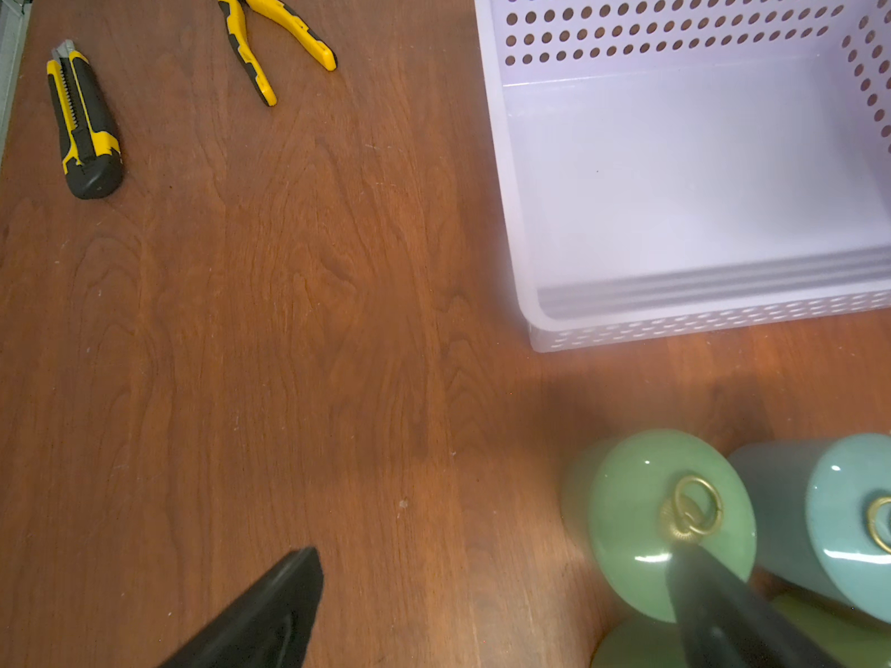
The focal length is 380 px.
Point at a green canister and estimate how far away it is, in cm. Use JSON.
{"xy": [653, 491], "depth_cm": 17.1}
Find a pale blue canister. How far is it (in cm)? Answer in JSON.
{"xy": [866, 519], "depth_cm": 16.9}
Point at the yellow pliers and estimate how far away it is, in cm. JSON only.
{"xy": [321, 50], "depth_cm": 33.1}
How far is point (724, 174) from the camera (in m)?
0.317
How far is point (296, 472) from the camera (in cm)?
25.8
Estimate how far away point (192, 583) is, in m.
0.241
